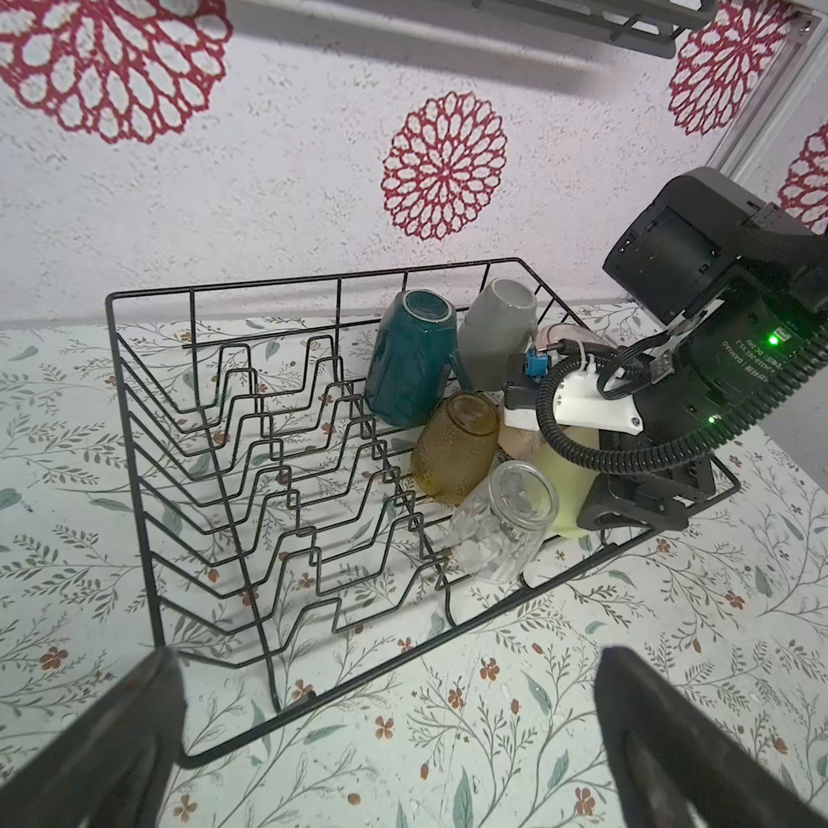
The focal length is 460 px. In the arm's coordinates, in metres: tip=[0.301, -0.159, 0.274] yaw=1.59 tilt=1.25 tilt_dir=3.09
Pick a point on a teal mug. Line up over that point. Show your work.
Teal mug: pixel (412, 360)
Spot straight below the gripper: (313, 821)
Gap right in the image ≈ 0.042 m
Gap up in the image ≈ 0.295 m
Image right, in the arm's axes = (cos(yaw), sin(yaw)) = (cos(1.59), sin(1.59)) = (-0.019, 1.000)
Image up, in the arm's axes = (-sin(yaw), cos(yaw)) = (-1.000, -0.019)
Move = gap right × image right + gap up × image up = 0.042 × (-0.019, 1.000) + 0.295 × (-1.000, -0.019) = (-0.296, 0.036) m
Goal = tip + move = (0.301, -0.159) + (-0.296, 0.036) = (0.005, -0.123) m
Length of the move = √((-0.296)² + 0.036²) = 0.298 m
Already lined up (within 0.02 m)? 0.298 ≥ 0.02, so no
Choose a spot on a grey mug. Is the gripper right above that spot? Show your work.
Grey mug: pixel (495, 336)
Spot straight below the gripper: (313, 821)
Gap right in the image ≈ 0.136 m
Gap up in the image ≈ 0.368 m
Image right, in the arm's axes = (cos(yaw), sin(yaw)) = (cos(1.59), sin(1.59)) = (-0.019, 1.000)
Image up, in the arm's axes = (-sin(yaw), cos(yaw)) = (-1.000, -0.019)
Move = gap right × image right + gap up × image up = 0.136 × (-0.019, 1.000) + 0.368 × (-1.000, -0.019) = (-0.371, 0.129) m
Goal = tip + move = (0.301, -0.159) + (-0.371, 0.129) = (-0.070, -0.030) m
Length of the move = √((-0.371)² + 0.129²) = 0.393 m
Lined up (within 0.02 m)? 0.393 ≥ 0.02, so no
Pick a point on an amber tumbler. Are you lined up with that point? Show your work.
Amber tumbler: pixel (454, 446)
Spot straight below the gripper: (313, 821)
Gap right in the image ≈ 0.082 m
Gap up in the image ≈ 0.225 m
Image right, in the arm's axes = (cos(yaw), sin(yaw)) = (cos(1.59), sin(1.59)) = (-0.019, 1.000)
Image up, in the arm's axes = (-sin(yaw), cos(yaw)) = (-1.000, -0.019)
Move = gap right × image right + gap up × image up = 0.082 × (-0.019, 1.000) + 0.225 × (-1.000, -0.019) = (-0.227, 0.078) m
Goal = tip + move = (0.301, -0.159) + (-0.227, 0.078) = (0.074, -0.081) m
Length of the move = √((-0.227)² + 0.078²) = 0.240 m
Lined up (within 0.02 m)? 0.240 ≥ 0.02, so no
